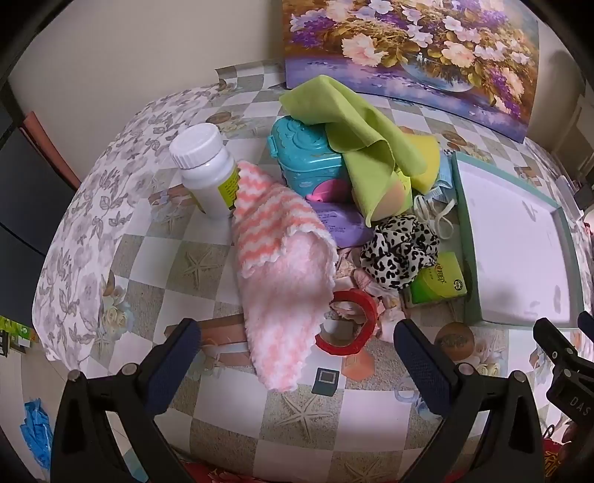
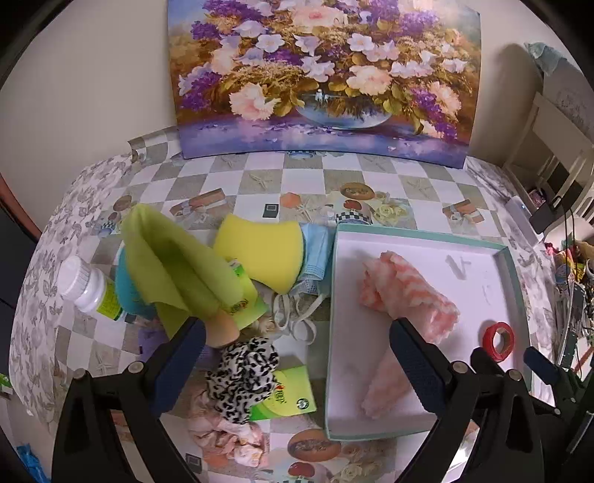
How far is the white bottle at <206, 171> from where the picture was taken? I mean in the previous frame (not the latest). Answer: 7.3 inches or so.
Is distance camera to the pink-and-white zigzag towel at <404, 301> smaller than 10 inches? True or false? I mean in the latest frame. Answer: true
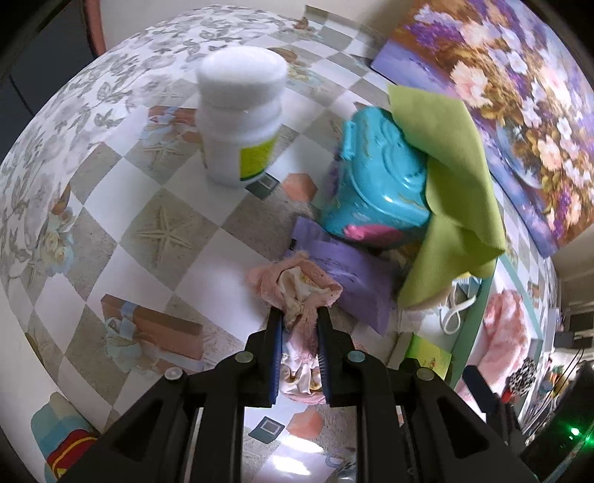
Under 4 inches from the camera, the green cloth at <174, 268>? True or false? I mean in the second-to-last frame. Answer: false
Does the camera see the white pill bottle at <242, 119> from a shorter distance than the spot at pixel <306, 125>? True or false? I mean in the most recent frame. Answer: true
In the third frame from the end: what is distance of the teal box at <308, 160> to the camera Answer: The camera is 6.6 inches from the teal box at <308, 160>.
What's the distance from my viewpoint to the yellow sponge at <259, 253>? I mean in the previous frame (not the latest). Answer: Close to 9.0 inches.
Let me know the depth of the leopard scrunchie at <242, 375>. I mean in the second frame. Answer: 6.7 inches or so.
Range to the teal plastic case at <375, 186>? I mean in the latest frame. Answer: Somewhere near 4.2 inches.
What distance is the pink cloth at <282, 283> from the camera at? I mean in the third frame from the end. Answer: It's roughly 7.0 inches from the lens.
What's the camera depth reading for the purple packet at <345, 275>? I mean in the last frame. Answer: The depth is 5.9 inches.
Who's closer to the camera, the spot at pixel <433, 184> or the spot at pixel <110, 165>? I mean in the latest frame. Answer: The spot at pixel <433, 184> sits closer.
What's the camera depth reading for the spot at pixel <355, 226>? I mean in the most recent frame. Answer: Depth: 5.7 inches.
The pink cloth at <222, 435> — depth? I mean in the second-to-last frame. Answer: That's 6.2 inches.
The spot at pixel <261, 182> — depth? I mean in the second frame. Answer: Maybe 13.5 inches.
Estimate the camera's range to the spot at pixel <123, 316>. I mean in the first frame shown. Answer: Its depth is about 8.3 inches.
